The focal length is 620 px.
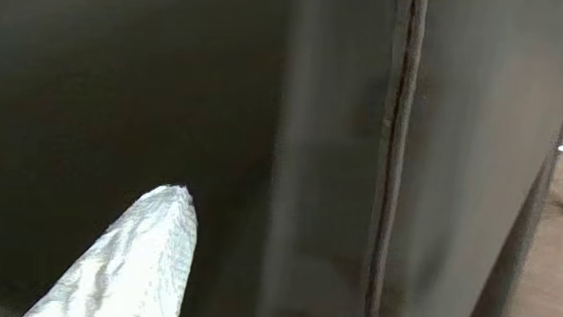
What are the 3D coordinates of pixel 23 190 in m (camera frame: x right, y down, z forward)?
(-0.125, 0.017, 0.322)

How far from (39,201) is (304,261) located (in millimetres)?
180

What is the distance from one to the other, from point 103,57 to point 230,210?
0.167 meters

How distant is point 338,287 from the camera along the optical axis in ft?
0.598

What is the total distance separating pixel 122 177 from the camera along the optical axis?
1.083 ft

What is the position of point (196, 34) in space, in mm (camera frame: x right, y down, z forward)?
(-57, -83, 450)

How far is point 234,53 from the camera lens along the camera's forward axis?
43.2 centimetres

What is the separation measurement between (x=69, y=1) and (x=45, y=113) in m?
0.142

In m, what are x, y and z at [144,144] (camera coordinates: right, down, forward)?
(-0.073, -0.006, 0.351)

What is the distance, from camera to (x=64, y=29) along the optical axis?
0.449m

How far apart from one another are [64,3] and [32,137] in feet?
0.520

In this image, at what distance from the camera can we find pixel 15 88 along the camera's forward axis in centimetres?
39.1

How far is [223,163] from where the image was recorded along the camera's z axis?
0.338m

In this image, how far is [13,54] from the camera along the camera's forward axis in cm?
42.2

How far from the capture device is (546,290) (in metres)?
1.000

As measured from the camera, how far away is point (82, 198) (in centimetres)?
31.7
